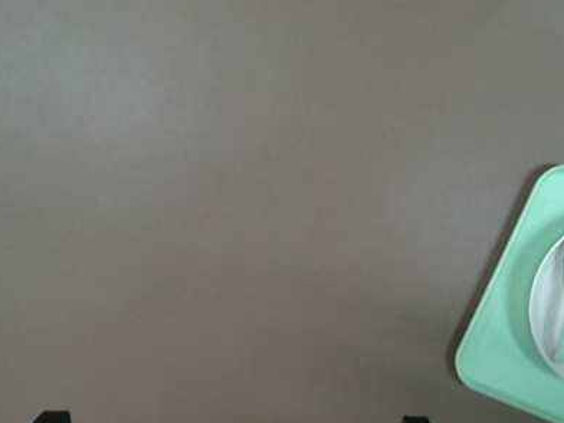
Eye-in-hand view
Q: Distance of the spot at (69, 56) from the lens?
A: Looks like 58.1 centimeters.
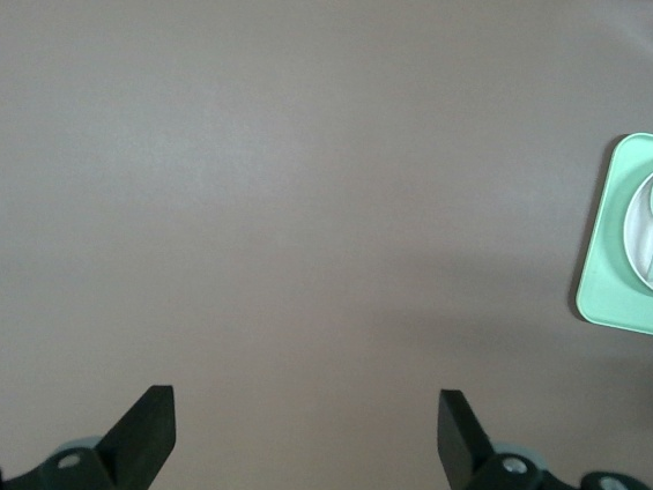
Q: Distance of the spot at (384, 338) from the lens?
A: Looks like 63.4 centimeters.
